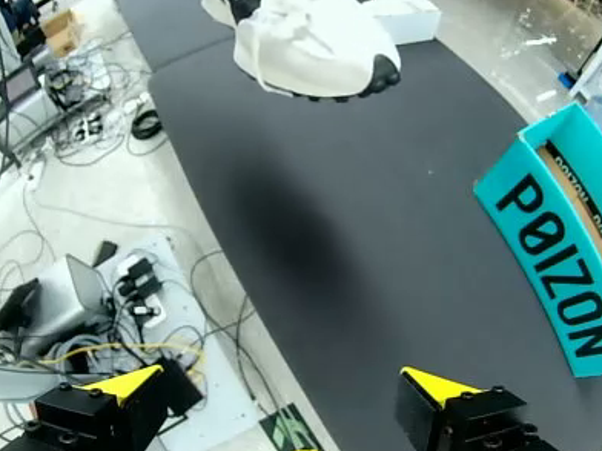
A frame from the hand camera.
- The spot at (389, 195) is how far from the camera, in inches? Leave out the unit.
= 19.5
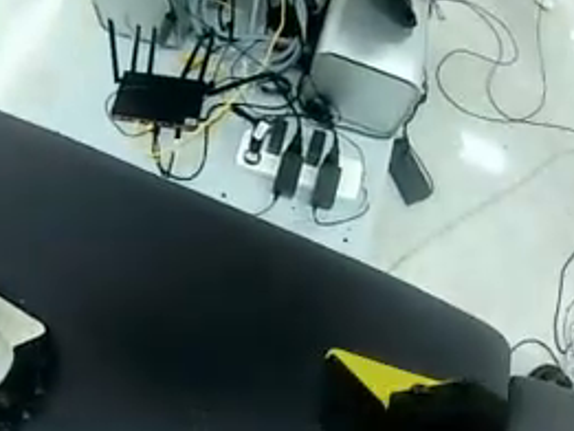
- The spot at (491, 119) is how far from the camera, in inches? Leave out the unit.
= 51.1
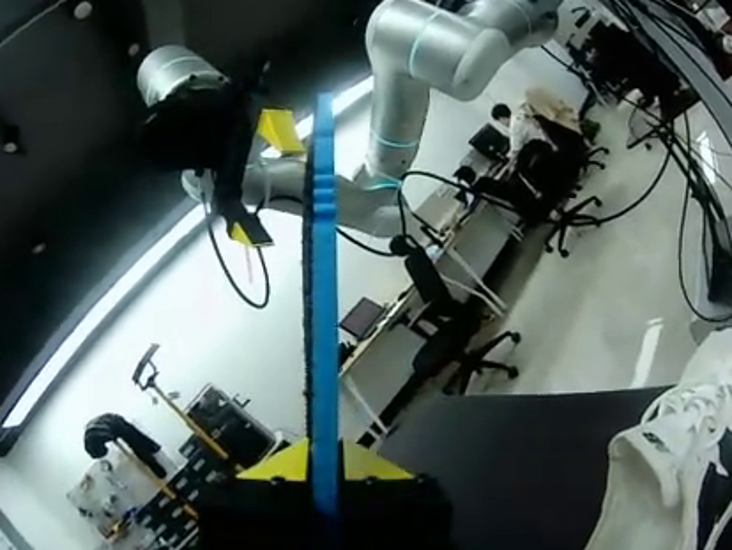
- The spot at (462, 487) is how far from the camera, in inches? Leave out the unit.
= 19.1
